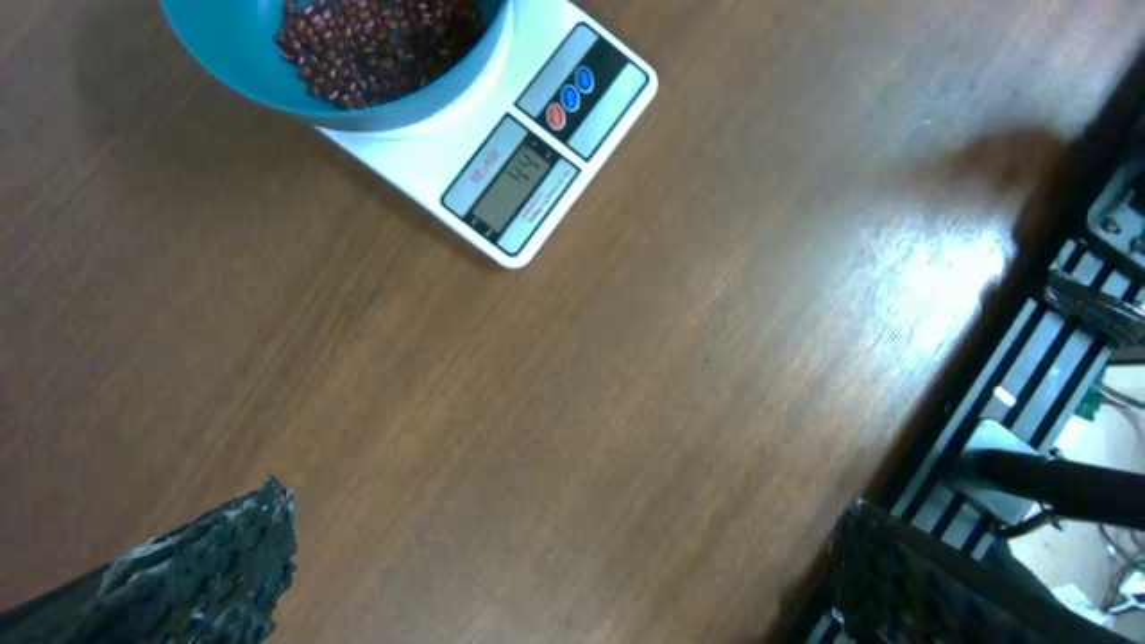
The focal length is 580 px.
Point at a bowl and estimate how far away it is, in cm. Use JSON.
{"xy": [224, 29], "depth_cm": 28.7}
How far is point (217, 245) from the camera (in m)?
0.353
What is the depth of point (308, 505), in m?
0.343
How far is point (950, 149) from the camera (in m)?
0.378
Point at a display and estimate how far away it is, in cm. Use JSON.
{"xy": [526, 169], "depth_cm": 34.6}
